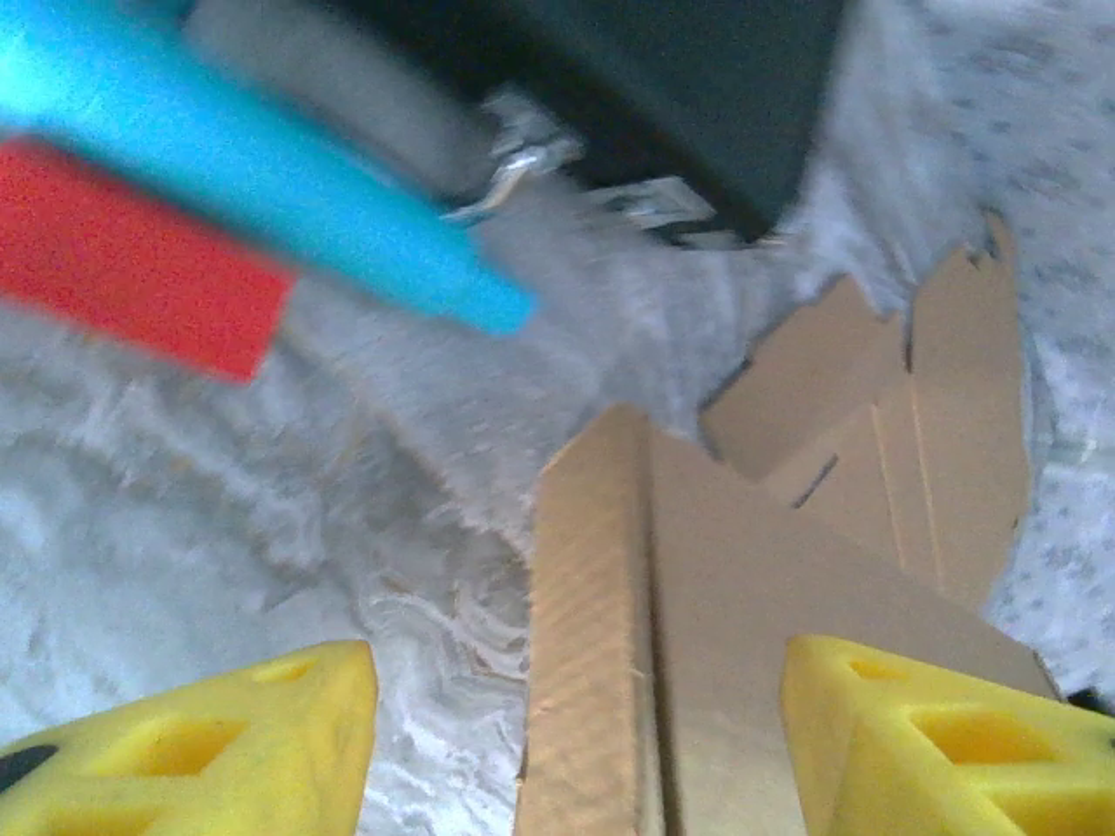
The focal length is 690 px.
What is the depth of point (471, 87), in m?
0.197
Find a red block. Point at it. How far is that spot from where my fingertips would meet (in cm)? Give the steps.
Where the fingertips would meet: pixel (575, 676), depth ≈ 9.3 cm
Red block: pixel (140, 262), depth ≈ 14.7 cm
Ahead = object depth - fingertip depth = 14.7 - 9.3 = 5.4 cm
Right of the fingertips ≈ -9.4 cm
Down from the fingertips ≈ -6.9 cm
Distance = √(ahead² + right² + down²) = √(5.4² + (-9.4)² + (-6.9)²) = 12.9 cm
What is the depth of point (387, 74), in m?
0.206
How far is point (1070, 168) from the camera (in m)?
0.496
